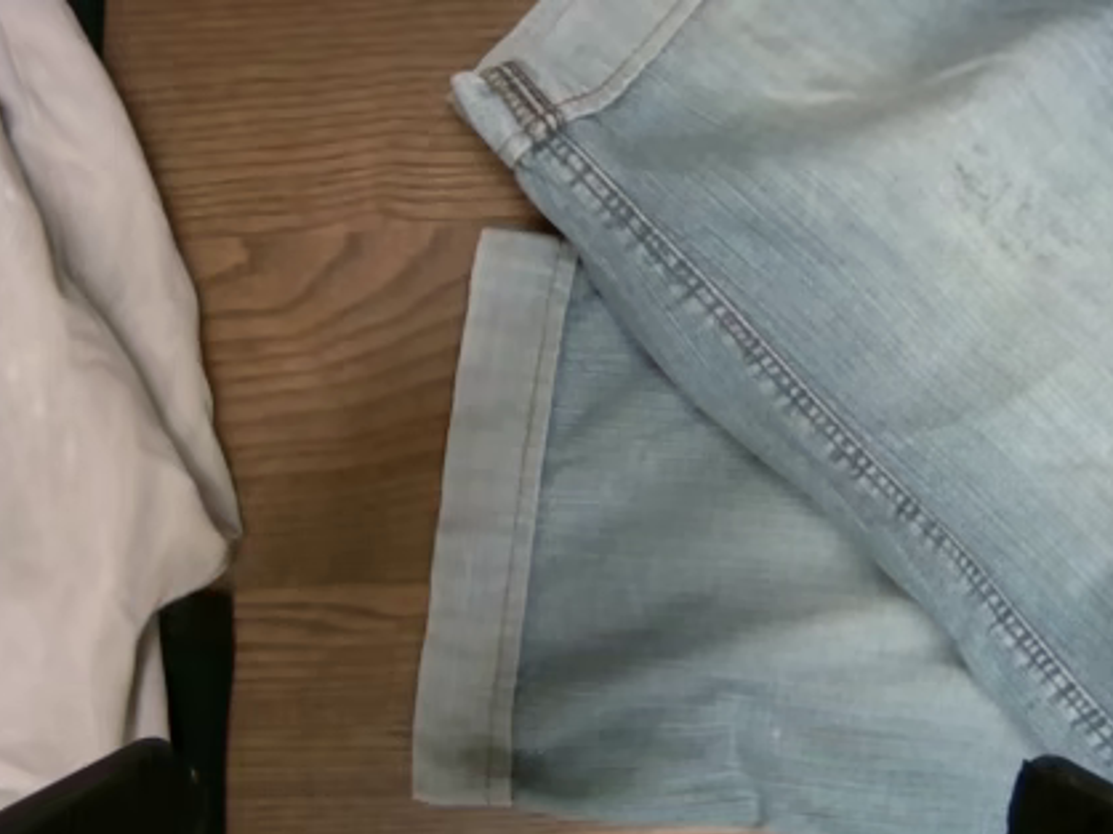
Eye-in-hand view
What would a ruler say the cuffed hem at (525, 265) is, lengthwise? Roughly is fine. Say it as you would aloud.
Twenty centimetres
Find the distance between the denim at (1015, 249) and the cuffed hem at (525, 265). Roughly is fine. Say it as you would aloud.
Seventeen centimetres
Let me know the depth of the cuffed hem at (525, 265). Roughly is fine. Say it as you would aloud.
Thirty centimetres
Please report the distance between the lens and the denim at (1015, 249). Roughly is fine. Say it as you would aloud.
Thirty centimetres
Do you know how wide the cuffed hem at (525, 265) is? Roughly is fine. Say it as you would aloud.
Three centimetres
